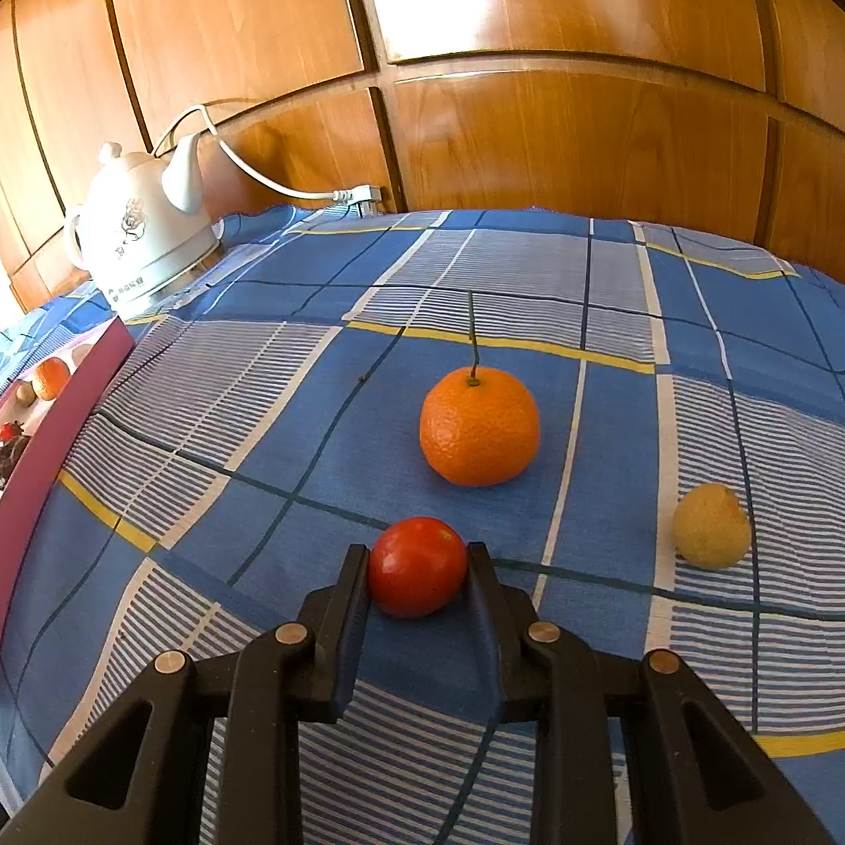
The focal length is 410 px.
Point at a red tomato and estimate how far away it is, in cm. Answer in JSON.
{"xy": [418, 563], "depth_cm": 10.3}
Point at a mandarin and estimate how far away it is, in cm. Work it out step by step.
Pixel: (481, 432)
Edges: (419, 426), (539, 426)
Apparent span = 539 − 419 = 120 px
Actual span ≈ 3.9 cm
Distance from the camera = focal length × actual span ÷ apparent span = 410 × 3.9 ÷ 120 = 13.3 cm
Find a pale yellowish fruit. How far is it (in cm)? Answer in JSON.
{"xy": [712, 528], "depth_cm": 9.5}
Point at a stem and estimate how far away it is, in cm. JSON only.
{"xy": [473, 382], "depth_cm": 12.9}
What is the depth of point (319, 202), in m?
0.411
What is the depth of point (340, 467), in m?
0.156
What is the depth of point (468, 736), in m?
0.087
